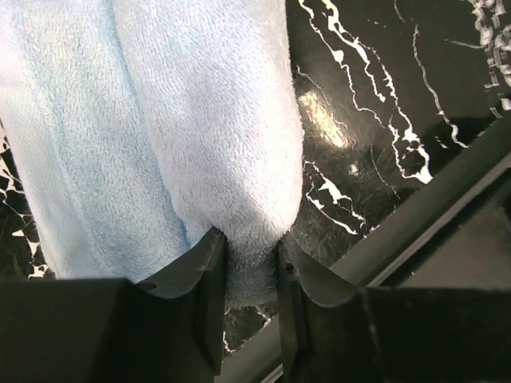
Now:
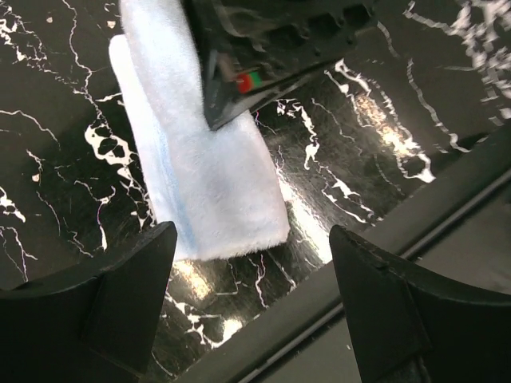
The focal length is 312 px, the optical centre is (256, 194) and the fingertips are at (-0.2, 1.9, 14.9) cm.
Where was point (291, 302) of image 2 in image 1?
[257, 345]
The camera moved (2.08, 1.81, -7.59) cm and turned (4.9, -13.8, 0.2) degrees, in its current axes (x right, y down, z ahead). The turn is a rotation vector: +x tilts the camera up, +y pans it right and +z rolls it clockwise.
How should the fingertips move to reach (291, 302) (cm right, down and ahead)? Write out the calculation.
In image 1: (257, 345)
Lens distortion: small
With the camera's turn undone = (257, 345) rotated by (-4.9, 13.8, -0.2) degrees = (336, 385)
Parallax in y = 385 - 302 = 83 px
Pixels from centre = 385 - 194 = 191 px
Depth = (focal length · move down - pixels from centre · move ahead) / parallax = (312 · 1.81 - 191 · (-7.59)) / 83 = (564.72 - (-1449.69)) / 83 = 2014.41 / 83 = 24.3 cm
Right of the camera = (x - centre x) · depth / focal length = (291 - 256) · 24.3 / 312 = 2.7 cm
Down from the camera = (y - centre y) · depth / focal length = (302 - 194) · 24.3 / 312 = 8.4 cm
Offset = (right, down, depth) - fingertips = (2.7, 8.4, 24.3) - (-0.2, 1.9, 14.9) = (2.9, 6.5, 9.4) cm
Between the fingers? no
